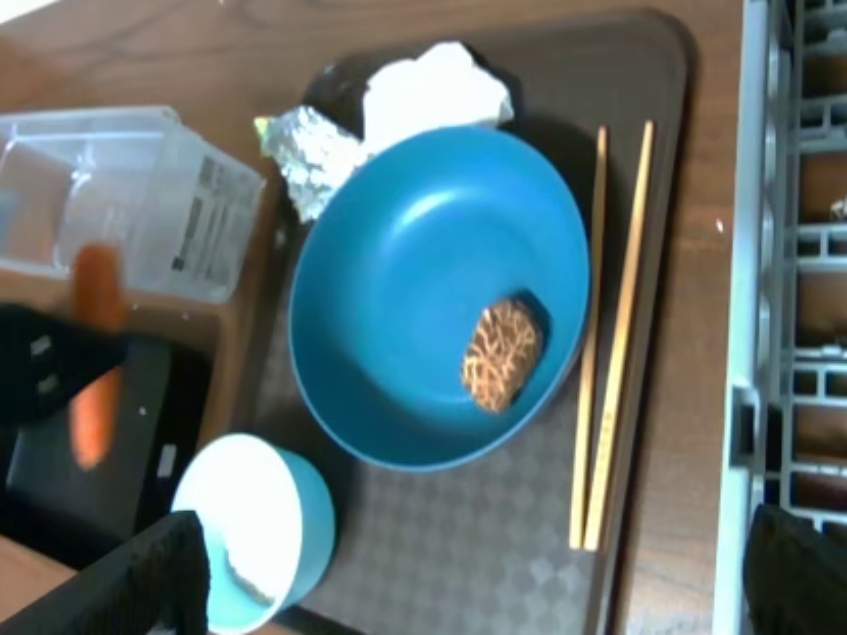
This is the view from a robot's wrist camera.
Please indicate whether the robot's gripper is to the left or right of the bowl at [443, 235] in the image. right
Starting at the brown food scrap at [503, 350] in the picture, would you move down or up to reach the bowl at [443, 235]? up
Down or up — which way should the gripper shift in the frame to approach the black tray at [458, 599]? down
